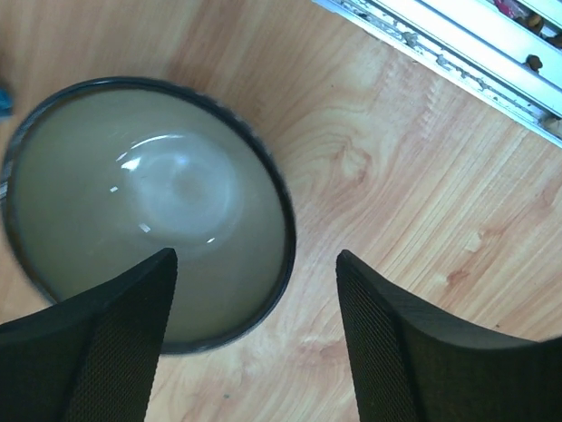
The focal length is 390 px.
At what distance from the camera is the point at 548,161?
18.3cm

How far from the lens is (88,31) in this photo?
0.173 m

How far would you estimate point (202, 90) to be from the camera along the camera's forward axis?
0.180 m

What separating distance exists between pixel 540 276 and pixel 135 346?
202mm

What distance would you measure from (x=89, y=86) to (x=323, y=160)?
0.349 feet

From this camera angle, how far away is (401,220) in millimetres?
198

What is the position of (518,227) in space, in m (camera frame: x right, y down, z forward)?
(0.119, 0.008, 0.196)

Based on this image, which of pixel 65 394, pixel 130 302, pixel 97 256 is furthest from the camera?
pixel 97 256

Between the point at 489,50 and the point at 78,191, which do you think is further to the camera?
the point at 489,50

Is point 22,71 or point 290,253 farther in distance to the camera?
point 22,71

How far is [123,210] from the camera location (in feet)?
0.604

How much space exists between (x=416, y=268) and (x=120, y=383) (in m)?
0.160

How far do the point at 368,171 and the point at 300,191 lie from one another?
35mm

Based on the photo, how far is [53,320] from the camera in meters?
0.078

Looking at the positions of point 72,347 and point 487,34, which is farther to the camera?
point 487,34

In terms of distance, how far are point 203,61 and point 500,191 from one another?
15.3 cm

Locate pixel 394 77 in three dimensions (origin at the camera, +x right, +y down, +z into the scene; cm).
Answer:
(5.0, -5.9, 17.3)

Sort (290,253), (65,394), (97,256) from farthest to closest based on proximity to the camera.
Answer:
(97,256) > (290,253) > (65,394)

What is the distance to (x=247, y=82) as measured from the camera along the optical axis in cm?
17.7

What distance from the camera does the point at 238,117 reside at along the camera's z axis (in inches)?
7.13

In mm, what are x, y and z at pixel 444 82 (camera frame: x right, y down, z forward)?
(72, -57, 172)

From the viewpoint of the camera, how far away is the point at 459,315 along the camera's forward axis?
218mm

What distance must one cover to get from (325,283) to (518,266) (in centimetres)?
10.0
